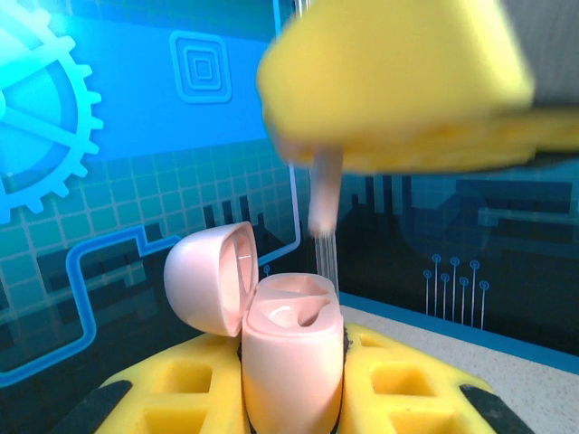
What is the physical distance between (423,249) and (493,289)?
0.15 metres

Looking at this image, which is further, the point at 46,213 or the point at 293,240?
the point at 293,240

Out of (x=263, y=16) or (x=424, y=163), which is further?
(x=263, y=16)

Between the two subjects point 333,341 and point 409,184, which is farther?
point 409,184

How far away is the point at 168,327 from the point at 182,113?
1.203 ft

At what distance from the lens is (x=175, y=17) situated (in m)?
0.57

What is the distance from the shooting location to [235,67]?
664 millimetres

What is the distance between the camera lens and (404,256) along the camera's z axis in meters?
0.77

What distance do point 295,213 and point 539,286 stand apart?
0.49 metres

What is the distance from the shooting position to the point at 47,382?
1.553 ft

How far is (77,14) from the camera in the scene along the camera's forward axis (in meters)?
0.47

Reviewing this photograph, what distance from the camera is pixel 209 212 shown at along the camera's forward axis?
648 mm

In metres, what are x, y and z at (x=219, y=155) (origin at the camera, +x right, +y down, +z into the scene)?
(-0.130, -0.112, 0.655)

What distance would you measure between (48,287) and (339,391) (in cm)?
52.5

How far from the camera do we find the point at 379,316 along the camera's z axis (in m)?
0.77

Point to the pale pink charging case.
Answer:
(291, 361)

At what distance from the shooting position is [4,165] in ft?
1.39

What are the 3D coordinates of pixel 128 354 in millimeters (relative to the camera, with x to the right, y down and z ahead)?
(-255, 220, 556)
